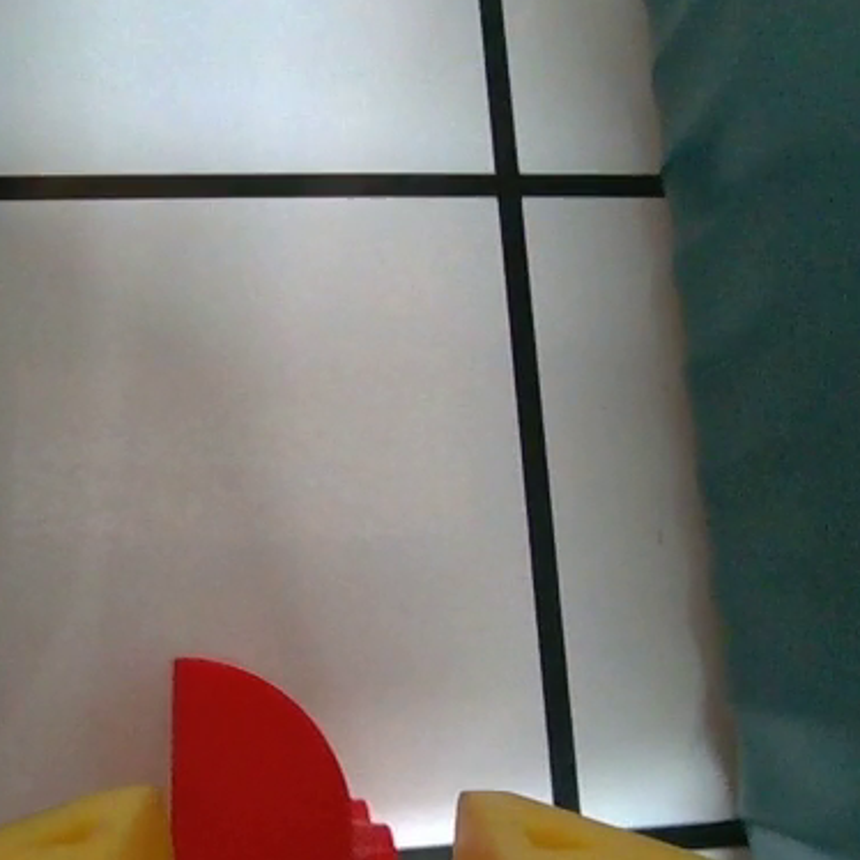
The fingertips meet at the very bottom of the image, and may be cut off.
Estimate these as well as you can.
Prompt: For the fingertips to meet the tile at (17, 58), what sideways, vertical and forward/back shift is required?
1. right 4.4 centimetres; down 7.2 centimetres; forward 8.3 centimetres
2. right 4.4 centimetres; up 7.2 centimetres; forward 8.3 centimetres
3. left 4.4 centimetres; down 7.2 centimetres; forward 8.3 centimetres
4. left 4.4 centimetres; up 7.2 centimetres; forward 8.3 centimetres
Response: 4.

